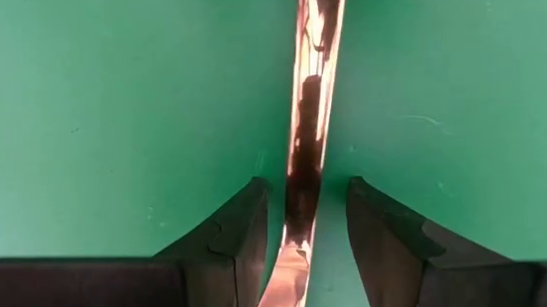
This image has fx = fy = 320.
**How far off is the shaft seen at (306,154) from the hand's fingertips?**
15 mm.

